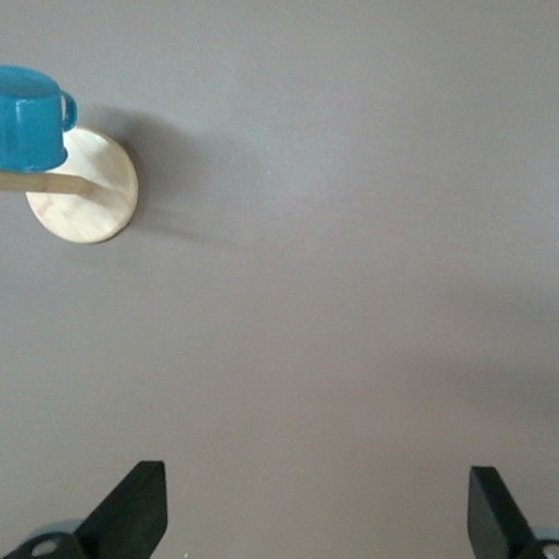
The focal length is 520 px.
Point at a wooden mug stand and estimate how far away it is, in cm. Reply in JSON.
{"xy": [82, 201], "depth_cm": 58.7}
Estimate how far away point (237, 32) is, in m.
0.560
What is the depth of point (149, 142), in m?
0.585
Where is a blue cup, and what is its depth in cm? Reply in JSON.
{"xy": [23, 112], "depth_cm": 43.4}
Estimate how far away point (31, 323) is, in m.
0.630
